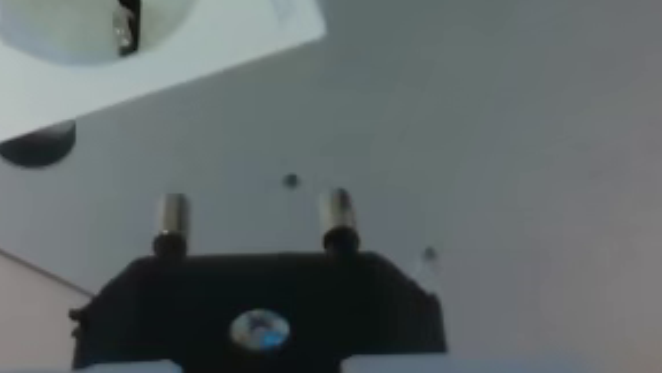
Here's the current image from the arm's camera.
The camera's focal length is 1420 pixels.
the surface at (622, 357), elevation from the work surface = 0.0 centimeters
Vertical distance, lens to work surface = 24.3 centimeters
